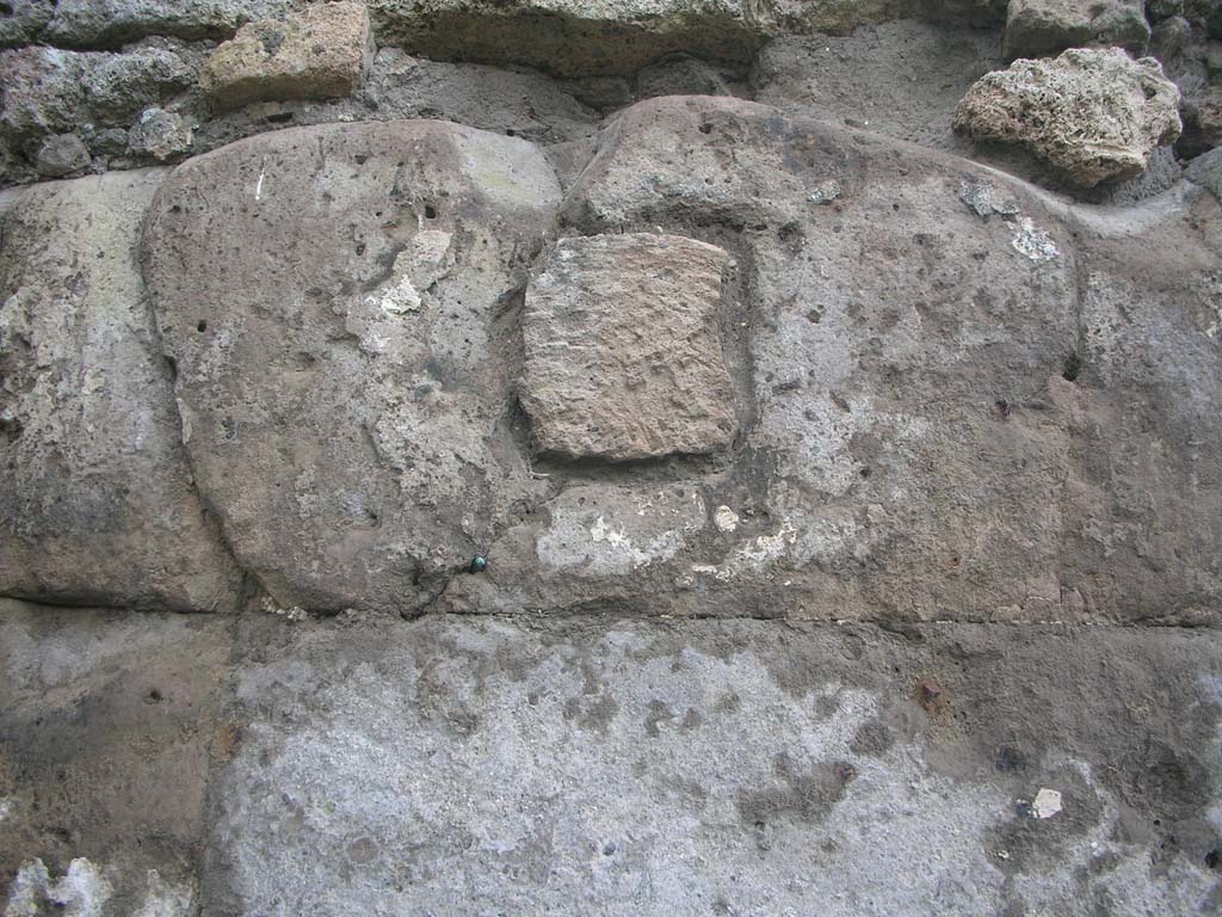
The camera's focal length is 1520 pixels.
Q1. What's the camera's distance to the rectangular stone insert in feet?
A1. 4.6 feet

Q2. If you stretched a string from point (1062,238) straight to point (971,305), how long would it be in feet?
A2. 0.4 feet

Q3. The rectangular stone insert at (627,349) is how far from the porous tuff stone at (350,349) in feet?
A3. 0.8 feet

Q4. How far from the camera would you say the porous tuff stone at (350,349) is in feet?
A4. 4.7 feet

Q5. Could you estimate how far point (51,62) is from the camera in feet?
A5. 5.2 feet

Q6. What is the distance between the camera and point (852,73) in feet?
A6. 5.3 feet

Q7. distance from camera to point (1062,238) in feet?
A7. 4.8 feet

